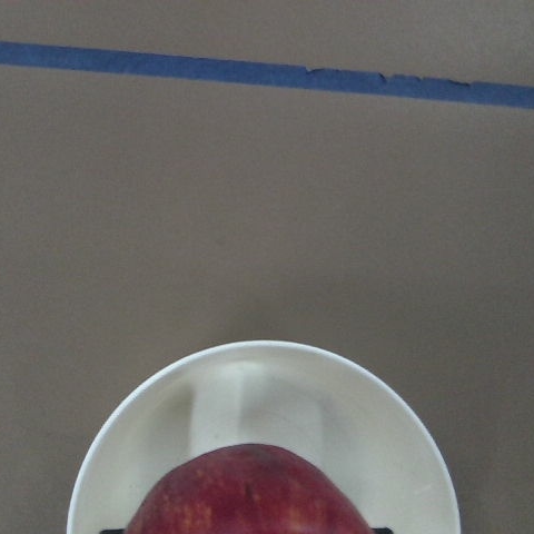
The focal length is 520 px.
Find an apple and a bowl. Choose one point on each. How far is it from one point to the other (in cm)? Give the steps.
Apple: pixel (248, 488), depth ~ 12.6 cm
Bowl: pixel (298, 397), depth ~ 19.3 cm
Offset across the image ~ 2.5 cm
Depth offset = 19.3 - 12.6 = 6.7 cm
Straight-line distance = sqrt(offset across the image**2 + depth offset**2) = sqrt(2.5**2 + 6.7**2) = 7.2 cm
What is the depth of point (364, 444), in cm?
18.9
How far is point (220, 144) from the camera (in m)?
0.212
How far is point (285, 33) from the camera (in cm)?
21.6
